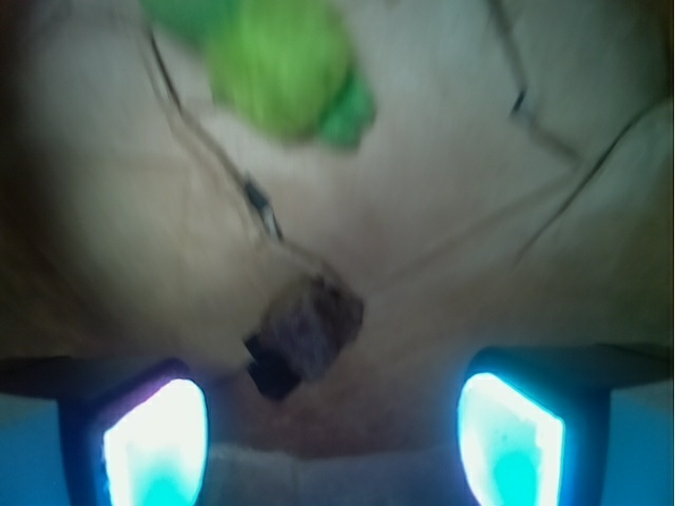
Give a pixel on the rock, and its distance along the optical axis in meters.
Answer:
(307,325), 0.107 meters

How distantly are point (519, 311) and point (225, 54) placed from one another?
127mm

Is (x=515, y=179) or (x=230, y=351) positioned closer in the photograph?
(x=515, y=179)

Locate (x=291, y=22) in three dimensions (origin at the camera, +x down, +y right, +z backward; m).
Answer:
(-0.062, -0.008, -0.088)

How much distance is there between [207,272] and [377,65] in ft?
0.318

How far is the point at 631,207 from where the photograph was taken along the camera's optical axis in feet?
0.347

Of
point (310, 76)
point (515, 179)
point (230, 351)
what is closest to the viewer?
point (310, 76)

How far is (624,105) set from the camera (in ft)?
0.353

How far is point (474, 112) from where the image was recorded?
116mm

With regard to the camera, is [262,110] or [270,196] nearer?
[262,110]

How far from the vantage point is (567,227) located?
11.7 cm

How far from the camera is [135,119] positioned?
121 millimetres

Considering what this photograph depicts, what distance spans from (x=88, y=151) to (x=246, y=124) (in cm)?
6.1

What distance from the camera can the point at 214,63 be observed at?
96mm

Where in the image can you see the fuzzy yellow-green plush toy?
(286,69)

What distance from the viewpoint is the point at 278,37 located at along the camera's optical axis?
0.089 metres

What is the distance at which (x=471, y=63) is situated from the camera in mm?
111

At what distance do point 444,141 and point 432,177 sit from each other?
1.3 cm

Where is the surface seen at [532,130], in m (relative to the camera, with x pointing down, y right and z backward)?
(-0.044, 0.073, -0.115)
